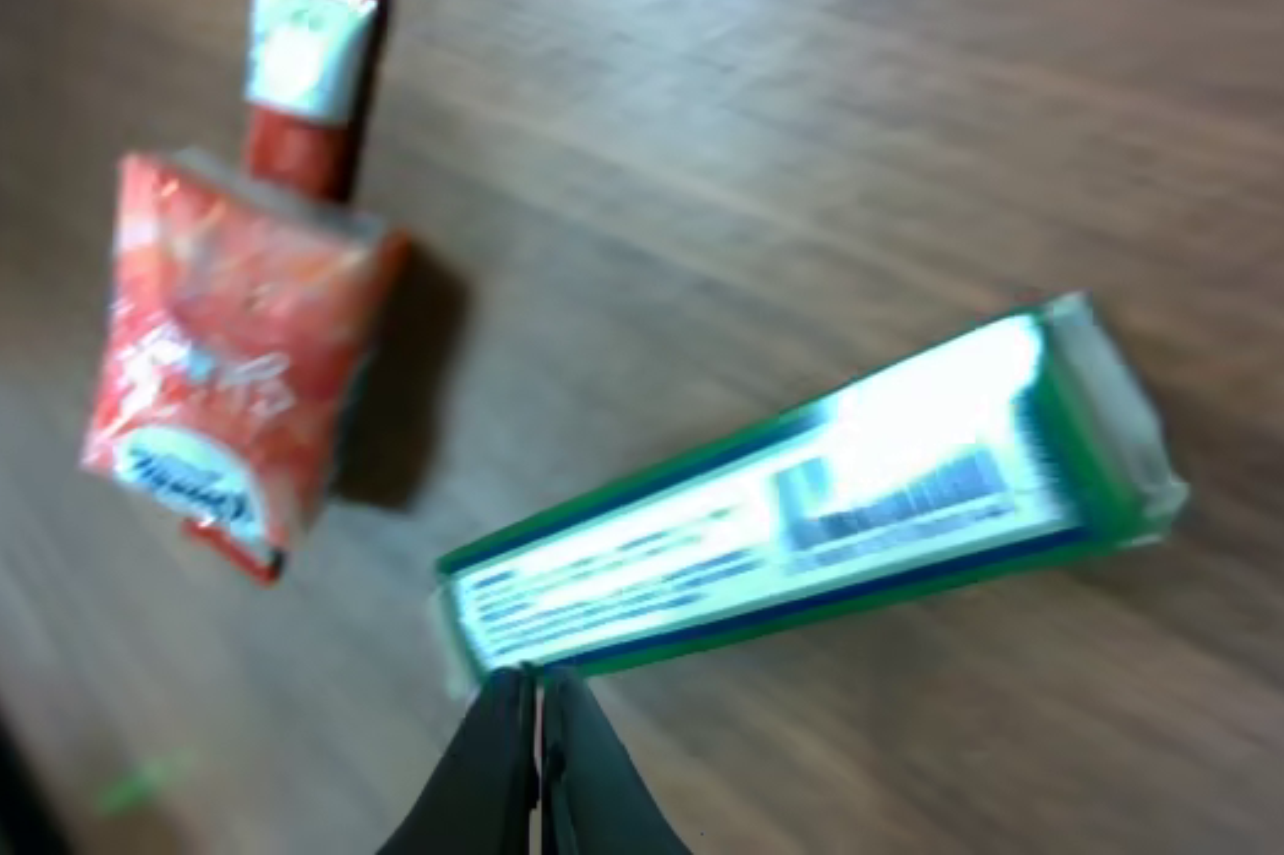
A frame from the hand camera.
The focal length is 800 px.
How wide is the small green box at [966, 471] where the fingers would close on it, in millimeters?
24 millimeters
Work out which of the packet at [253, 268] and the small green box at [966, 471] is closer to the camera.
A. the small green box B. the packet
A.
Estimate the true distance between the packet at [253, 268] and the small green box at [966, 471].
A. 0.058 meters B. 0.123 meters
B.
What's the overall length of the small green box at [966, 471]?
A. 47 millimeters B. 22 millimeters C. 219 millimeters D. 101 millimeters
D.
